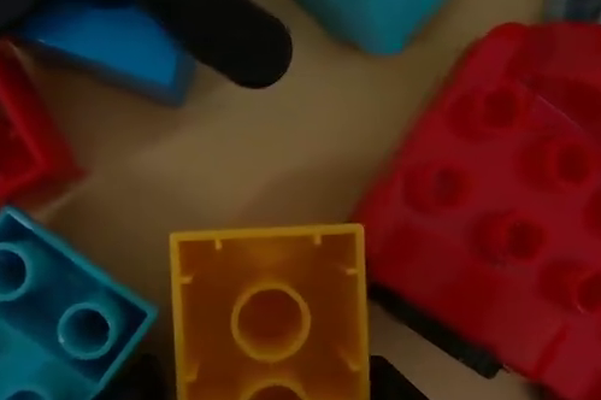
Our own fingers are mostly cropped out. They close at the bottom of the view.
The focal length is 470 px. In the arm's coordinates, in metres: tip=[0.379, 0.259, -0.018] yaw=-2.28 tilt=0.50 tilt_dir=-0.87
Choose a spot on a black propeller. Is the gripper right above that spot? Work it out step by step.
Black propeller: at (213, 19)
Where the gripper would land: (260, 382)
Offset right in the picture ≈ -0.010 m
Offset up in the picture ≈ 0.064 m
Picture right, in the arm's axes = (cos(yaw), sin(yaw)) = (cos(-2.28), sin(-2.28)) = (-0.651, -0.759)
Picture up, in the arm's axes = (-sin(yaw), cos(yaw)) = (0.759, -0.651)
Move = offset right · picture right + offset up · picture up = -0.010 · (-0.651, -0.759) + 0.064 · (0.759, -0.651) = (0.055, -0.034) m
Target = tip + move = (0.379, 0.259) + (0.055, -0.034) = (0.434, 0.225) m
Length of the move = √(0.055² + (-0.034)²) = 0.065 m
Lined up (within 0.02 m)? 0.065 ≥ 0.02, so no
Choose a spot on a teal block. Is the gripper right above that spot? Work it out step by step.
Teal block: at (1, 340)
Where the gripper would land: (260, 382)
Offset right in the picture ≈ -0.044 m
Offset up in the picture ≈ 0.012 m
Picture right, in the arm's axes = (cos(yaw), sin(yaw)) = (cos(-2.28), sin(-2.28)) = (-0.651, -0.759)
Picture up, in the arm's axes = (-sin(yaw), cos(yaw)) = (0.759, -0.651)
Move = offset right · picture right + offset up · picture up = -0.044 · (-0.651, -0.759) + 0.012 · (0.759, -0.651) = (0.038, 0.026) m
Target = tip + move = (0.379, 0.259) + (0.038, 0.026) = (0.417, 0.285) m
Length of the move = √(0.038² + 0.026²) = 0.046 m
Lined up (within 0.02 m)? 0.046 ≥ 0.02, so no
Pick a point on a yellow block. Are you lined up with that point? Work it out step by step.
Yellow block: at (271, 268)
Where the gripper would land: (260, 382)
Offset right in the picture ≈ 0.000 m
Offset up in the picture ≈ 0.024 m
Picture right, in the arm's axes = (cos(yaw), sin(yaw)) = (cos(-2.28), sin(-2.28)) = (-0.651, -0.759)
Picture up, in the arm's axes = (-sin(yaw), cos(yaw)) = (0.759, -0.651)
Move = offset right · picture right + offset up · picture up = 0.000 · (-0.651, -0.759) + 0.024 · (0.759, -0.651) = (0.018, -0.016) m
Target = tip + move = (0.379, 0.259) + (0.018, -0.016) = (0.397, 0.243) m
Length of the move = √(0.018² + (-0.016)²) = 0.024 m
Lined up (within 0.02 m)? 0.024 ≥ 0.02, so no
